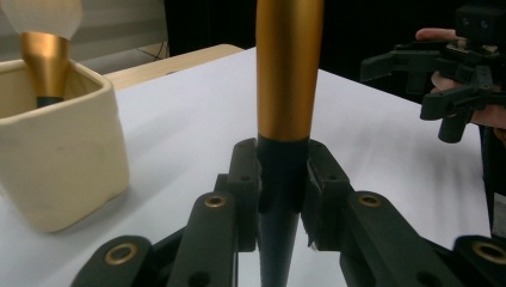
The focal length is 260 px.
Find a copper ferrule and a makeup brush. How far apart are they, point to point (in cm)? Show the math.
Copper ferrule: pixel (44, 47), depth ~ 18.8 cm
Makeup brush: pixel (44, 20), depth ~ 18.3 cm
Offset across the image ~ 1.7 cm
Depth offset = 18.8 - 18.3 = 0.5 cm
Distance = sqrt(offset across the image**2 + depth offset**2) = sqrt(1.7**2 + 0.5**2) = 1.8 cm
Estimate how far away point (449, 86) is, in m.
0.270
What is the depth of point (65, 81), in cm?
20.1
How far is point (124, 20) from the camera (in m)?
1.515
